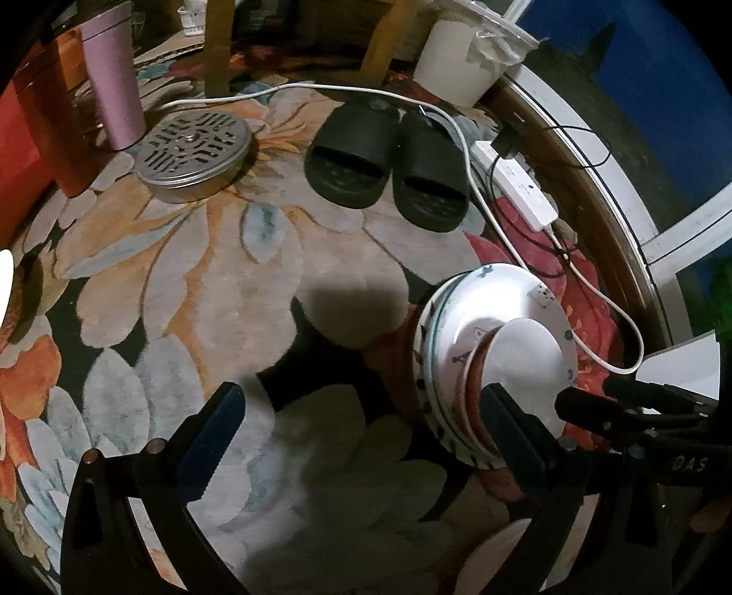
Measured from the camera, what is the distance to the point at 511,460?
78 mm

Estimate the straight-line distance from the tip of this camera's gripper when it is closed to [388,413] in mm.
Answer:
119

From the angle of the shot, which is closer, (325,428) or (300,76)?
(325,428)

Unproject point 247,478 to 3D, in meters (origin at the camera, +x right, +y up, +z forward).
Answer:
(-0.093, -0.138, 0.179)

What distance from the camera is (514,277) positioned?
0.26 meters

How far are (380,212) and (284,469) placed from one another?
0.897 feet

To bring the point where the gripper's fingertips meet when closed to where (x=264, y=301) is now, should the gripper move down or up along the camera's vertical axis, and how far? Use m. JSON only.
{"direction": "up", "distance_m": 0.038}

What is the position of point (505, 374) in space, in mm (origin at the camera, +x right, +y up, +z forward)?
(96, -47, 170)

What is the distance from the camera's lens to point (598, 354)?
1.158ft

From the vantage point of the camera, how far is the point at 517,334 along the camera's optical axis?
7.14 inches

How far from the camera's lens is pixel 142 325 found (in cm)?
19.2

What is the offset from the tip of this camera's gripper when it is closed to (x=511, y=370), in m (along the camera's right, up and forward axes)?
(0.102, -0.010, 0.042)

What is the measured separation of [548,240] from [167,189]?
21.39 inches

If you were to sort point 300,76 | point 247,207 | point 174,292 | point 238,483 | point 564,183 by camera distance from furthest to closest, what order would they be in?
point 564,183 > point 300,76 > point 247,207 > point 174,292 > point 238,483

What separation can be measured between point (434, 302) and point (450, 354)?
1.87 inches

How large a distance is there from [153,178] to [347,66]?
0.46 meters

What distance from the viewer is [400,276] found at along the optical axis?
0.28 metres

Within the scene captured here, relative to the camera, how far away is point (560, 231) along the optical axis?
16.84 inches

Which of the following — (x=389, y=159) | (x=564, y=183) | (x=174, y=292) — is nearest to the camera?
(x=174, y=292)

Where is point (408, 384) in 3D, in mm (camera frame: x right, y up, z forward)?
(40, -71, 246)

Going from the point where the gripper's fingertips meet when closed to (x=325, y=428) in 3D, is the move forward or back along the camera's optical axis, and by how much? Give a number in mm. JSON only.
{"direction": "forward", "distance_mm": 82}

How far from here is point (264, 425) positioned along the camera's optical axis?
199 mm

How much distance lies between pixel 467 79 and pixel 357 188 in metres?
0.43

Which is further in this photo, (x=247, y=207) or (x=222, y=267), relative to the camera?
(x=247, y=207)

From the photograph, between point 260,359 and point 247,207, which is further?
point 247,207

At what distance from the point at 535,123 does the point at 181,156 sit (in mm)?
665

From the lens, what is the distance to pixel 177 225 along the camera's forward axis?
230 mm
